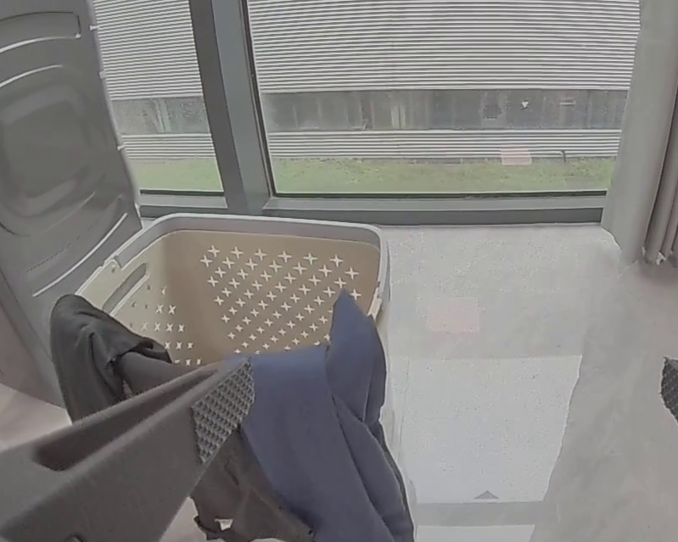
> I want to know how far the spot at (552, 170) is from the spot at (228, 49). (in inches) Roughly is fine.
36 inches.
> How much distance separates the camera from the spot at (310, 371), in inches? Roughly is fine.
16 inches.
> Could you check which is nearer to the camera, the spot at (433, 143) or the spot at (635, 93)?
The spot at (635, 93).
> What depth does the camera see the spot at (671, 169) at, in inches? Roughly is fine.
29 inches.
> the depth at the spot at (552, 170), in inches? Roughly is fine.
43 inches.
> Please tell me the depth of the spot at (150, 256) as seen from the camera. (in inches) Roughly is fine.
26 inches.
